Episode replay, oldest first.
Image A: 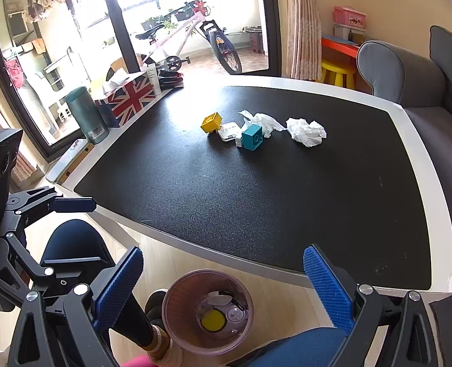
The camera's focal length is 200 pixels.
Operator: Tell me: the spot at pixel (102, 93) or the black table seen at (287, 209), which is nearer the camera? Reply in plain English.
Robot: That would be the black table seen at (287, 209).
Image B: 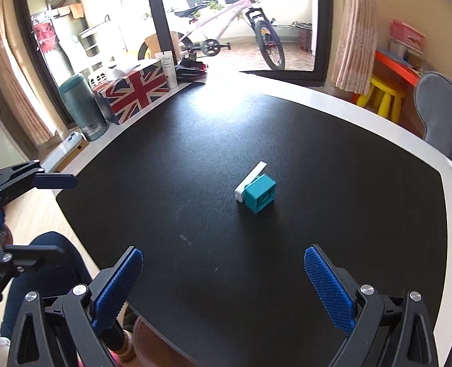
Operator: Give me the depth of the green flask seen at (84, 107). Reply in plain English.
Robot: It's 33.0 cm away.
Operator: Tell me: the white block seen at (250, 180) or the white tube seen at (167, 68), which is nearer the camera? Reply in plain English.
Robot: It's the white block.
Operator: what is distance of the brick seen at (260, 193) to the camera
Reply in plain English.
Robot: Depth: 21.1 cm.
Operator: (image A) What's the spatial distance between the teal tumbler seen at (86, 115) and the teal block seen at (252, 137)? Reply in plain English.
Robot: approx 40.5 cm
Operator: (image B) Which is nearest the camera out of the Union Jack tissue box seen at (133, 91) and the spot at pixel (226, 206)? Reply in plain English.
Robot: The spot at pixel (226, 206), by the look of it.
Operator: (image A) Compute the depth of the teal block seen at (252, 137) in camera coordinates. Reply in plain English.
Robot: That's 31.0 cm.
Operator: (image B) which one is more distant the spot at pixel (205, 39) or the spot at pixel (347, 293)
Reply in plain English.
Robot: Probably the spot at pixel (205, 39).
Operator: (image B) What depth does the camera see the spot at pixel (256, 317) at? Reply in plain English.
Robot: 16.0 cm.
